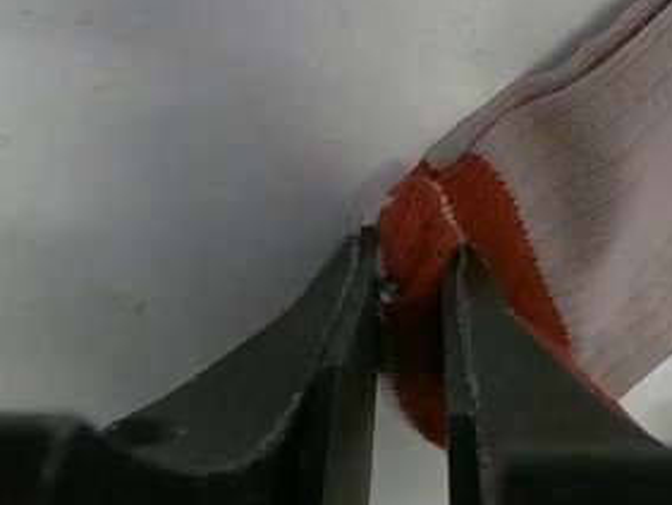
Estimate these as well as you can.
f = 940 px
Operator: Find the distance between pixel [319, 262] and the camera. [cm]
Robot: 16 centimetres
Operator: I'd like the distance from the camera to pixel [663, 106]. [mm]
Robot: 167 millimetres
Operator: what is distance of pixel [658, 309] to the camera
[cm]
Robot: 19 centimetres
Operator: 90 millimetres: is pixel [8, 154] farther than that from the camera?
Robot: Yes
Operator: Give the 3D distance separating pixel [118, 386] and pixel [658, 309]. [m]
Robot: 0.11 metres
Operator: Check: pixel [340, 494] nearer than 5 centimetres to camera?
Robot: No
